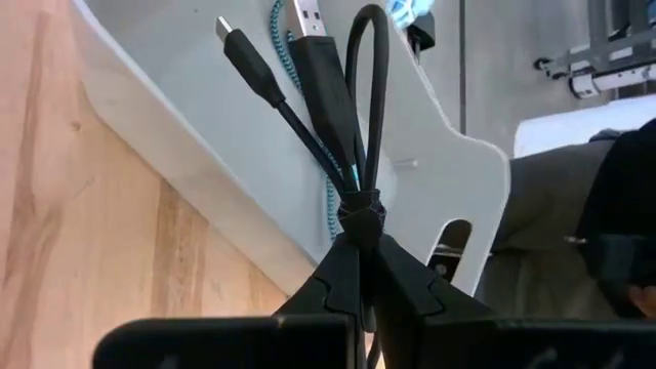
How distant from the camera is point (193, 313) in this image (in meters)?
0.155

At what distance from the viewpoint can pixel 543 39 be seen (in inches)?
129.04

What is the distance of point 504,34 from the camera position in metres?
2.677

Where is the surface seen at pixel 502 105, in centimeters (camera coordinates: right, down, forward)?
(134.6, -64.7, 257.8)

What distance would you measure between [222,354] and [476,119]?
2.501 metres

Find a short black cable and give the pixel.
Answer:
(338, 114)

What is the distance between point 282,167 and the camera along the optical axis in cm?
19.1

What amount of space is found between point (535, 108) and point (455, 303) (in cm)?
360.6

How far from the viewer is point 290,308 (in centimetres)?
6.2

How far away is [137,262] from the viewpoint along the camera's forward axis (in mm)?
141

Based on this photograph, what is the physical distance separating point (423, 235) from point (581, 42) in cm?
495.1

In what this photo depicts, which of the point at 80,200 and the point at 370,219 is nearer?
the point at 370,219

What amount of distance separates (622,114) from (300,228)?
293.2 centimetres

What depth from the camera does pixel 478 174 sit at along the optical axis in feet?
0.692

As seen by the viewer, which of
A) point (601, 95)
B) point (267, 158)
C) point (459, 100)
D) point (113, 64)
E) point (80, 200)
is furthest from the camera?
point (601, 95)

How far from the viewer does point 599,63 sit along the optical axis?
3.129 m

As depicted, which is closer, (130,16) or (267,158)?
(130,16)

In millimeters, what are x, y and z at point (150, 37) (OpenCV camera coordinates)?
(-82, -68, 149)
